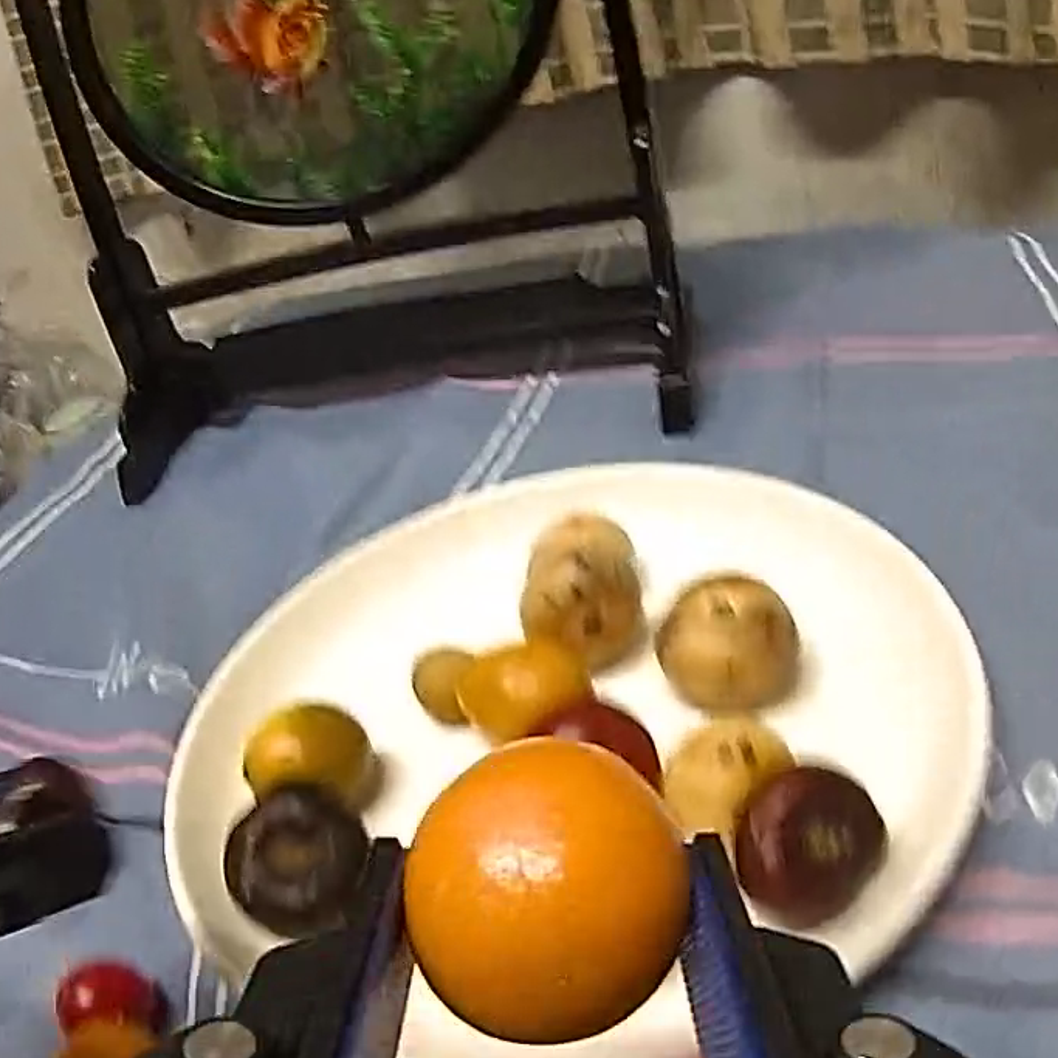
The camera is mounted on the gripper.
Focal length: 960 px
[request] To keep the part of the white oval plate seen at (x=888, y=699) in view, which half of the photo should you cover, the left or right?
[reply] left
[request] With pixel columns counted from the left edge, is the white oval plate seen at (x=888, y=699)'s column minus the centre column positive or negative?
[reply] positive
